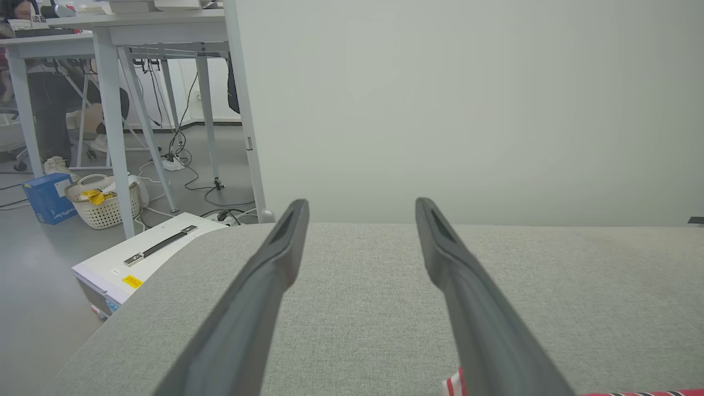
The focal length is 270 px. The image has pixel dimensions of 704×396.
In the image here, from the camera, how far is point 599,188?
583 mm

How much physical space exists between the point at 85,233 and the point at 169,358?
1136 millimetres

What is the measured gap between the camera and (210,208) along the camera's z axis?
1172 millimetres

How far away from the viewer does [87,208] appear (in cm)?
96.4

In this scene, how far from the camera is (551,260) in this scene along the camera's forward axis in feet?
1.163

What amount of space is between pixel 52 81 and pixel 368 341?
2.161 m

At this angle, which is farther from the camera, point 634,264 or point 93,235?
point 93,235

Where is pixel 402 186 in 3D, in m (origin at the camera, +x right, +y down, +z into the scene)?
(0.122, -0.008, 0.637)

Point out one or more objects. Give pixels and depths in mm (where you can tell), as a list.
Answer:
- blue carton (47, 198)
- white basket (102, 206): 962 mm
- person (44, 110)
- pale partition panel (467, 99): 539 mm

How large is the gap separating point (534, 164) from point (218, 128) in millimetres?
2704

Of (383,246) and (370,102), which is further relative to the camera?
(370,102)

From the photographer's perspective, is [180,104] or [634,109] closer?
[634,109]

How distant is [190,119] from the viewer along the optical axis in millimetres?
2502

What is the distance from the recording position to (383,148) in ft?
1.981

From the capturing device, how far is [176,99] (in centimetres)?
228.3

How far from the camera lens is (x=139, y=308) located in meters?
0.302

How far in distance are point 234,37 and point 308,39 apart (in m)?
0.157

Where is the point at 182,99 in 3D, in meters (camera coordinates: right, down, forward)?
(-1.472, -0.785, 2.316)
